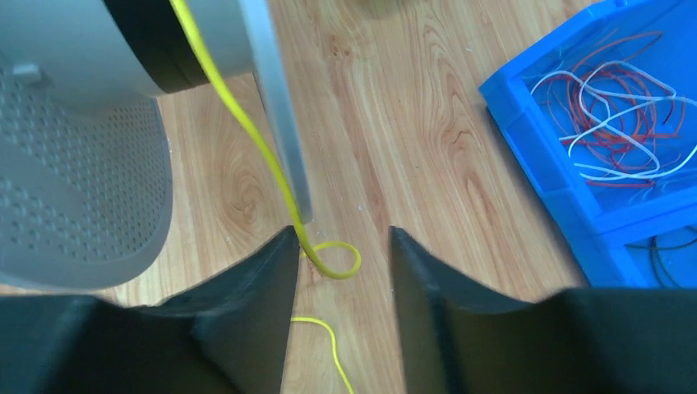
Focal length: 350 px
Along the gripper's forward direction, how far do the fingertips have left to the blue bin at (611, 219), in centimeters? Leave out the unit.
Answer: 7.2
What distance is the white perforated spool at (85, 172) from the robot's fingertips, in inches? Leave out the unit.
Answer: 3.5
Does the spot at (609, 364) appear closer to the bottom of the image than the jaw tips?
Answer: yes
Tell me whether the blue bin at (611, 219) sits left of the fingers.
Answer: no
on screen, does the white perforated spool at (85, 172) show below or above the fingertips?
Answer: above
